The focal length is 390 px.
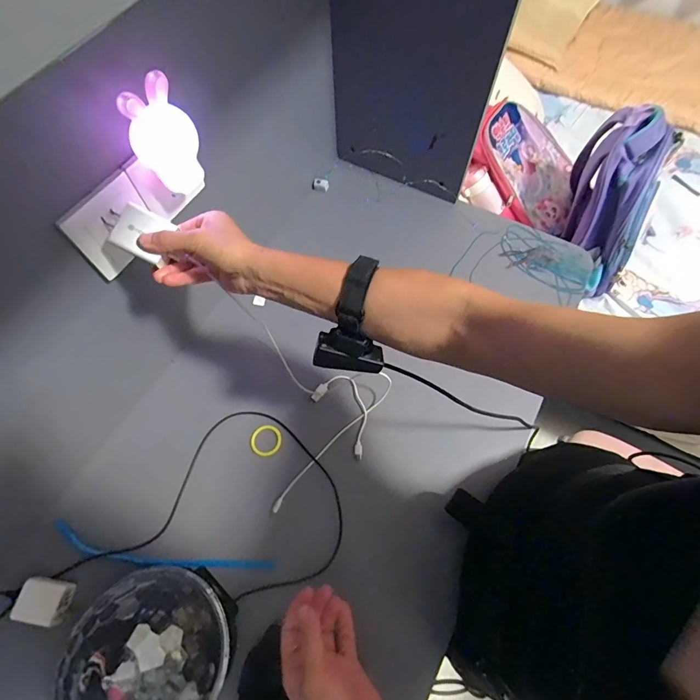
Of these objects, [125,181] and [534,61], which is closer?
[125,181]

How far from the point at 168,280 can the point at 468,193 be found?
75.0 cm

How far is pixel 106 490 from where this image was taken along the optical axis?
531 mm

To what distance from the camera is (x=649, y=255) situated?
3.398 ft

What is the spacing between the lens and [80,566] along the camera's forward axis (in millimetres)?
502

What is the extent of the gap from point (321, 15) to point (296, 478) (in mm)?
667

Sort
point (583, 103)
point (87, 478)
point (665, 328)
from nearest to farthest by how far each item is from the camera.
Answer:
1. point (665, 328)
2. point (87, 478)
3. point (583, 103)

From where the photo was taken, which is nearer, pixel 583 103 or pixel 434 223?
pixel 434 223

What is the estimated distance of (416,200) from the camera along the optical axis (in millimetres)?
735

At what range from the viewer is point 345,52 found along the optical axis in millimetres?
603

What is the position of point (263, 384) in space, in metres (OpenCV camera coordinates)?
(-0.132, 0.053, 0.600)

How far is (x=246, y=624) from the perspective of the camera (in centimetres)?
47.2

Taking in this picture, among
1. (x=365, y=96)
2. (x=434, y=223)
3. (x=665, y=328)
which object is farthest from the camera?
(x=434, y=223)

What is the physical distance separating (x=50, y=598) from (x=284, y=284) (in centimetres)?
47.0

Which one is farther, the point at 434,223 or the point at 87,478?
the point at 434,223

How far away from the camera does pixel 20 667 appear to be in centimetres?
49.6

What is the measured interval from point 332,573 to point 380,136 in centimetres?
69.4

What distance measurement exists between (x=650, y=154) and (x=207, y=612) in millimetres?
977

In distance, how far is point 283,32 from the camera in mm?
616

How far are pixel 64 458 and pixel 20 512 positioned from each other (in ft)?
0.23

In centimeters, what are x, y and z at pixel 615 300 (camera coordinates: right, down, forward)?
(64.4, -11.9, 95.2)

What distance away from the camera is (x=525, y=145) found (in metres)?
0.98

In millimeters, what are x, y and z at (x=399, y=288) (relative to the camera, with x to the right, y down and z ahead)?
(43, -54, 346)
